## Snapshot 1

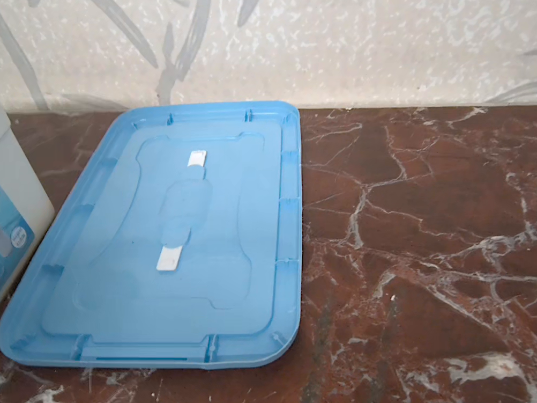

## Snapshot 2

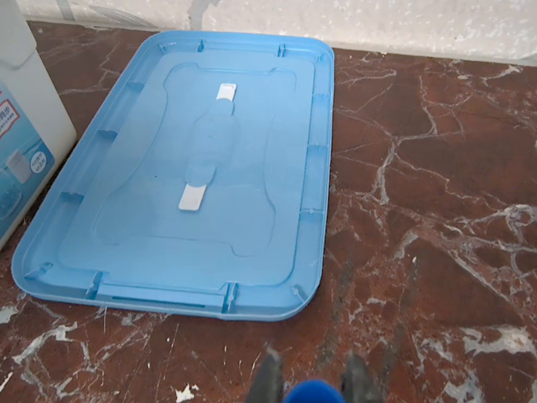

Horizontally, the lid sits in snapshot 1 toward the left.
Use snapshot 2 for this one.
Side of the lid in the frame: left.
